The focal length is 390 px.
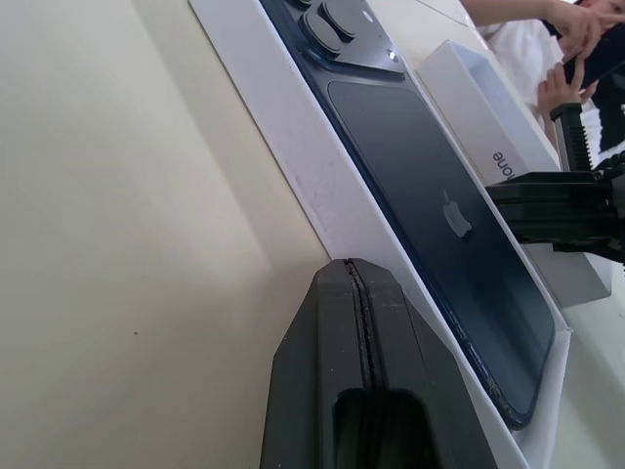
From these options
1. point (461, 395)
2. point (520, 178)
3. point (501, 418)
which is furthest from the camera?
point (520, 178)

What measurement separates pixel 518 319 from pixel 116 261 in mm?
118

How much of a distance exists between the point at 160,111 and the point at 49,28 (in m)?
0.033

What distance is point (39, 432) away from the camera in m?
0.061

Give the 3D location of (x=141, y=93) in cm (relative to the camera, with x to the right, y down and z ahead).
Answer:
(-4.6, -3.9, 10.3)

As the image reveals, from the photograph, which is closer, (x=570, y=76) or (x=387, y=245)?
(x=387, y=245)

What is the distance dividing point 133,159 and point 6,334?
4.6cm

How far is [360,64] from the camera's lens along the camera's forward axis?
0.126 metres

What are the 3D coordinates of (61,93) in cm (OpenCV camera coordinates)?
(-6.0, -3.4, 9.0)

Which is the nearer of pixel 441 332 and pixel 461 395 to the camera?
pixel 461 395

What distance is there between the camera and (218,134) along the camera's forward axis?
11.3 cm

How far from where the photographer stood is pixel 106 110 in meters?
0.095

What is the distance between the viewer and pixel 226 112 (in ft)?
0.387

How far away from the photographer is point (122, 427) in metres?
0.068

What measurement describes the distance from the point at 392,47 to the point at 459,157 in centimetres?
5.4

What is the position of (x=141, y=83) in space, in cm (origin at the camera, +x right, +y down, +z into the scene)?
(-4.7, -4.2, 10.5)

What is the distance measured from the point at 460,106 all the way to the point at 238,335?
23.3cm

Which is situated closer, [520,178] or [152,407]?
[152,407]

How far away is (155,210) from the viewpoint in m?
0.090

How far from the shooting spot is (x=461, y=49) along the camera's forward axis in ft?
0.881

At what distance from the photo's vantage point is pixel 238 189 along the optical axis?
10.9 cm

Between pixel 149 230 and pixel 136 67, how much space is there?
5.1 centimetres

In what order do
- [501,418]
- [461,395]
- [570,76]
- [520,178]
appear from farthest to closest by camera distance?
[570,76] → [520,178] → [501,418] → [461,395]
